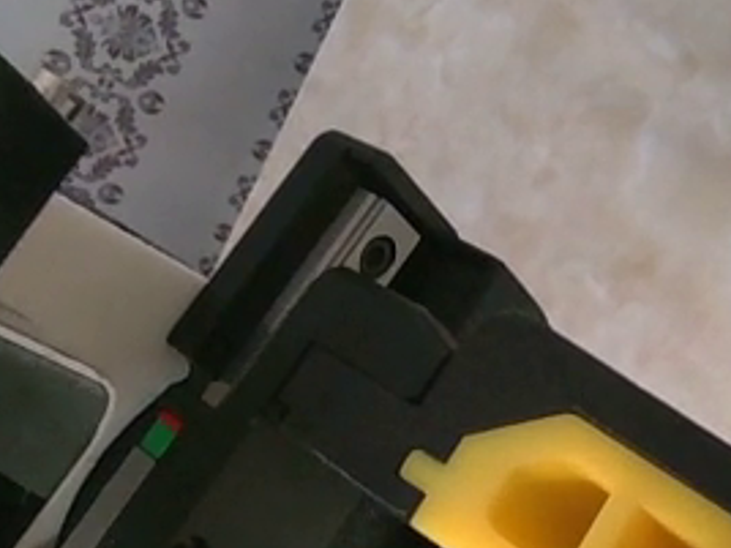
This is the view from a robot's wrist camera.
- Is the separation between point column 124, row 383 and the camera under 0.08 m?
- No
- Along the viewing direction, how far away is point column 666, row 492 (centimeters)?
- 10.3 cm
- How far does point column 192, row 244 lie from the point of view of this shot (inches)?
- 28.2 in
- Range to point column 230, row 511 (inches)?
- 4.9 in
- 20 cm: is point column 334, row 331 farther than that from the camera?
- No
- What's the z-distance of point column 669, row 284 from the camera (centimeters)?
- 40.4 cm
